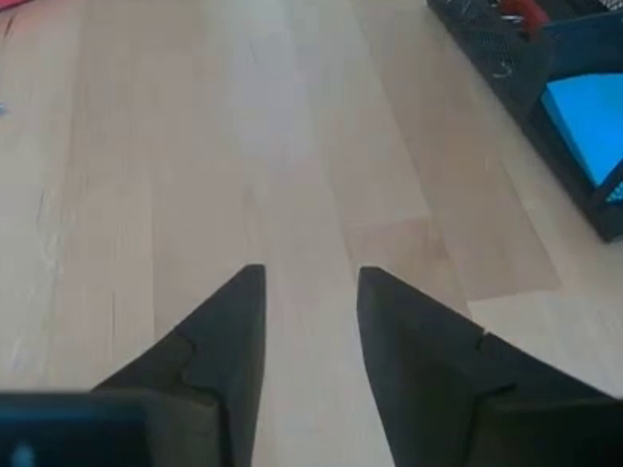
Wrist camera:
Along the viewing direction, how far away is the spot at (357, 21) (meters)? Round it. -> 0.35 meters.
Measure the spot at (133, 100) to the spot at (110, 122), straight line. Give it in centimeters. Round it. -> 2 centimeters.
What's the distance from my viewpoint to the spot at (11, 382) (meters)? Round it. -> 0.21 meters.
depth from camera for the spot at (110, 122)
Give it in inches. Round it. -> 12 inches.
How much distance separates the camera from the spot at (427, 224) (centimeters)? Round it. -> 26 centimeters.
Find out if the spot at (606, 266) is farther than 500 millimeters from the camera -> No.
